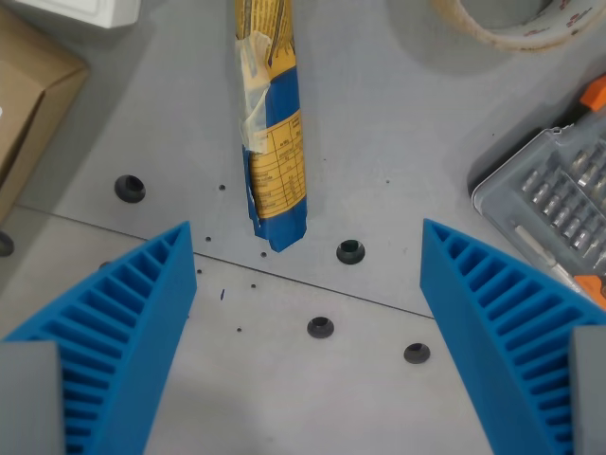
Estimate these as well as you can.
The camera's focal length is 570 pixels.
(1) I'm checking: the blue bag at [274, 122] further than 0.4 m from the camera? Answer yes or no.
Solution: No.
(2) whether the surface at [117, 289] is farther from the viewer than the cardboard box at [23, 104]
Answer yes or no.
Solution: No.
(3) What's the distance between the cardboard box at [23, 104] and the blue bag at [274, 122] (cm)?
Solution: Around 11.6 cm, point to point.
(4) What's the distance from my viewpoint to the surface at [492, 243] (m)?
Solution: The depth is 0.359 m.
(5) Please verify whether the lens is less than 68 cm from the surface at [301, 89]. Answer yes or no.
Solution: Yes.
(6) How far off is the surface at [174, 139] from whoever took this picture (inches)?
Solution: About 13.0 in.
